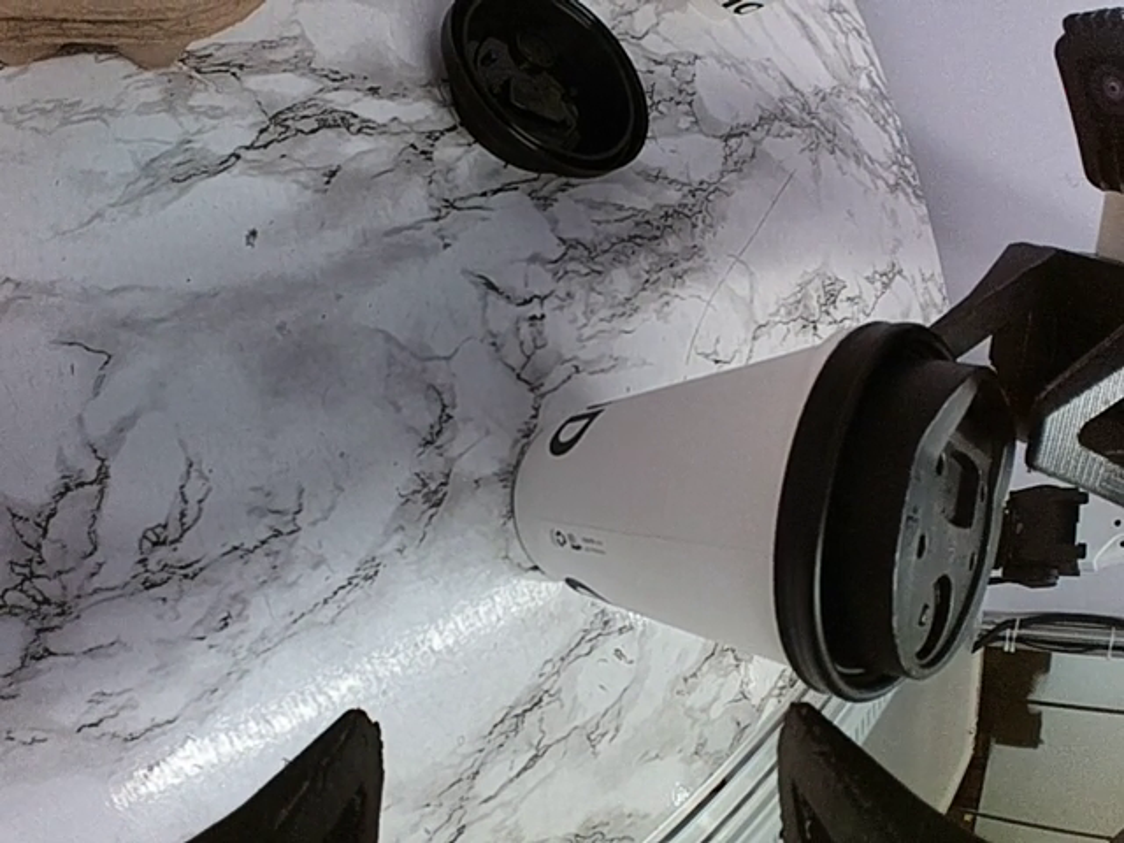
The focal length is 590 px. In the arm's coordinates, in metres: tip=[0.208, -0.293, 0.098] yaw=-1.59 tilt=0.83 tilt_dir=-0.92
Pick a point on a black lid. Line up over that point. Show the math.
Black lid: at (548, 95)
Where the gripper would land: (380, 628)
Offset right in the picture ≈ 0.060 m
Offset up in the picture ≈ 0.189 m
Picture right, in the arm's axes = (cos(yaw), sin(yaw)) = (cos(-1.59), sin(-1.59)) = (-0.019, -1.000)
Picture up, in the arm's axes = (-sin(yaw), cos(yaw)) = (1.000, -0.019)
Move = offset right · picture right + offset up · picture up = 0.060 · (-0.019, -1.000) + 0.189 · (1.000, -0.019) = (0.188, -0.064) m
Target = tip + move = (0.208, -0.293) + (0.188, -0.064) = (0.396, -0.357) m
Length of the move = √(0.188² + (-0.064)²) = 0.199 m
Lined up to begin with (within 0.02 m)? 0.199 ≥ 0.02, so no
